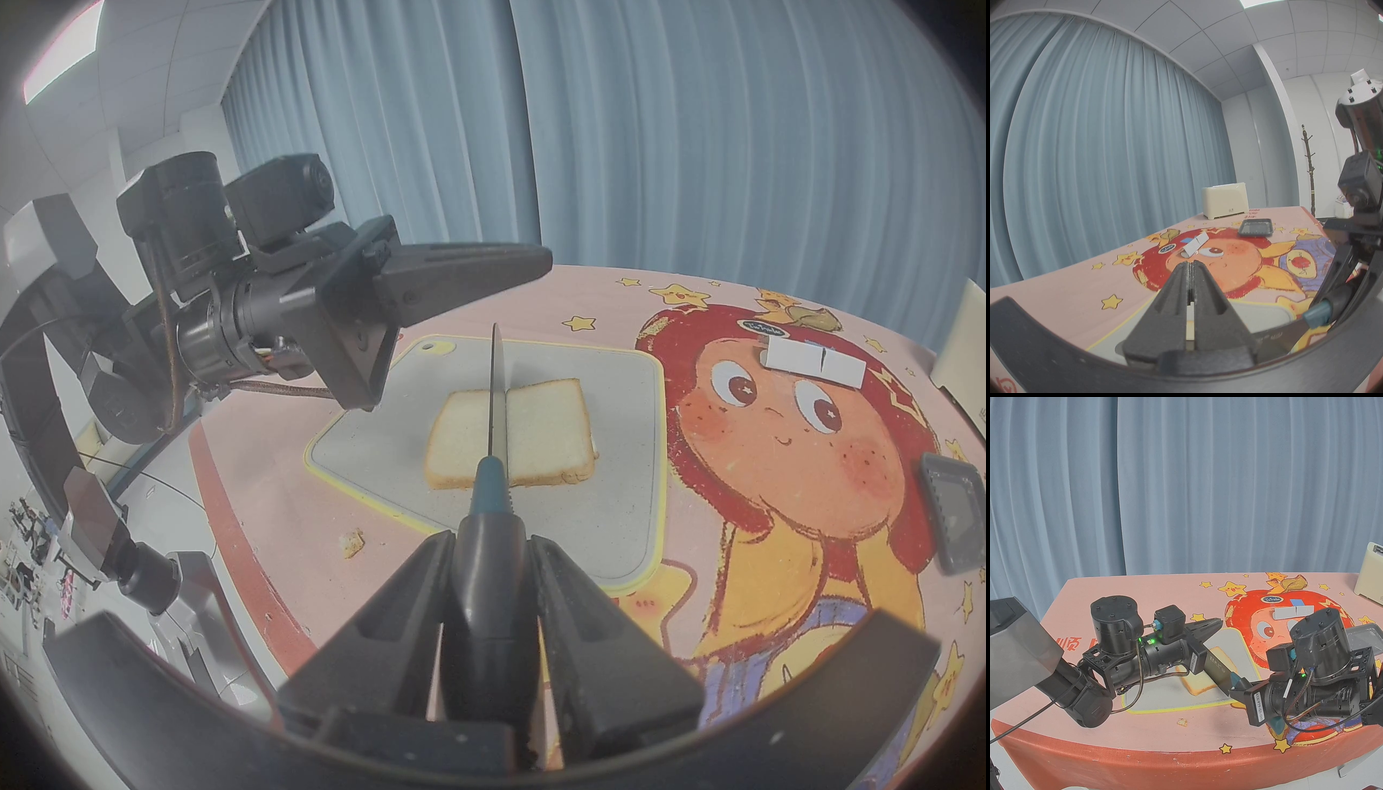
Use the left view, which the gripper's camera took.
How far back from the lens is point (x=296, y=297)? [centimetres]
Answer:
6.9 cm or so.
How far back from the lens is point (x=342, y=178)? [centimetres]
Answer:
118.5 cm or so.
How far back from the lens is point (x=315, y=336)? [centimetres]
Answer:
7.7 cm or so.
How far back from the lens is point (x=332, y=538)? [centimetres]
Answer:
14.6 cm or so.
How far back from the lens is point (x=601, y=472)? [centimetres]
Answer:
15.1 cm or so.
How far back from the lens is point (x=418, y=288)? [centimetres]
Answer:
10.7 cm or so.
